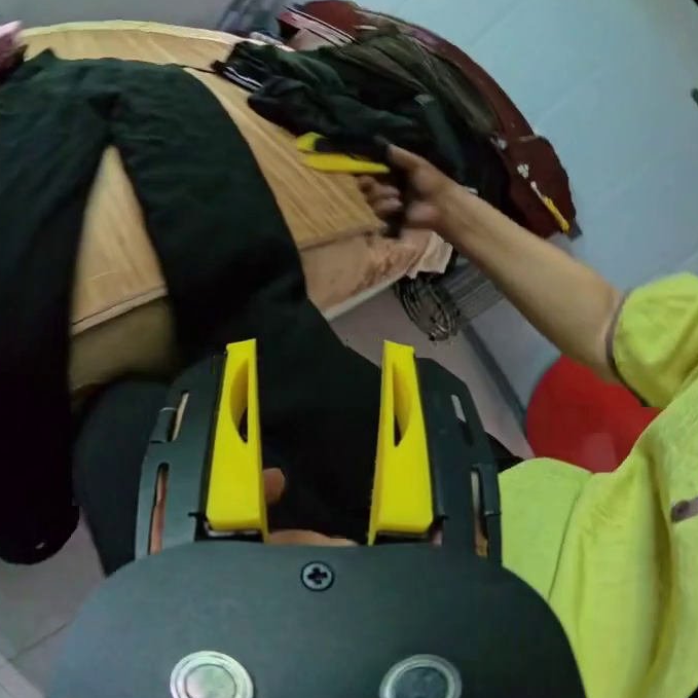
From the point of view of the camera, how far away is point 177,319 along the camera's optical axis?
27.9 centimetres

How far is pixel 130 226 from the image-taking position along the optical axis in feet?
0.80

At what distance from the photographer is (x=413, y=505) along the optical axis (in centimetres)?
6.6

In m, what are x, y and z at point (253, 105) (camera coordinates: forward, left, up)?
(0.574, 0.230, 0.640)

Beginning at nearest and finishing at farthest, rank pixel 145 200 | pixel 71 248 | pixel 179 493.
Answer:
pixel 179 493, pixel 71 248, pixel 145 200

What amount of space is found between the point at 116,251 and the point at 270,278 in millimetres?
185

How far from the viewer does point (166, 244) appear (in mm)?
260

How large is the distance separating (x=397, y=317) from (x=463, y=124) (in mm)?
1050

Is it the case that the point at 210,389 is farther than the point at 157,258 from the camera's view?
No

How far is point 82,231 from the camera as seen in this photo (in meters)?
0.21

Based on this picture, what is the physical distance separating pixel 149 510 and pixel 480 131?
1122 mm

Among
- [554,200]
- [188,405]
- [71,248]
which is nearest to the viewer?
[188,405]

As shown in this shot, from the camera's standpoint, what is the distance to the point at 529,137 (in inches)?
43.63

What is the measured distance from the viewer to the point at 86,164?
220mm

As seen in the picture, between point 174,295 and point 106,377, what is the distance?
0.367ft

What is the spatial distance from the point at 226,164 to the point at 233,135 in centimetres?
11.0

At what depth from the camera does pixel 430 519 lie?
0.06 metres

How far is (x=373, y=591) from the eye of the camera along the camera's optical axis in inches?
1.72

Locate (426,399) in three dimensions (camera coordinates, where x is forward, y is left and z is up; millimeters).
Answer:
(95, -26, -17)

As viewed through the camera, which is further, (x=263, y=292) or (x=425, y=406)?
(x=263, y=292)

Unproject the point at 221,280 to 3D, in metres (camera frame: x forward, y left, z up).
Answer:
(0.301, 0.142, 0.078)

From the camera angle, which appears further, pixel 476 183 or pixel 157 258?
pixel 476 183

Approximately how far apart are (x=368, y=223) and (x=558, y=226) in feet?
4.07
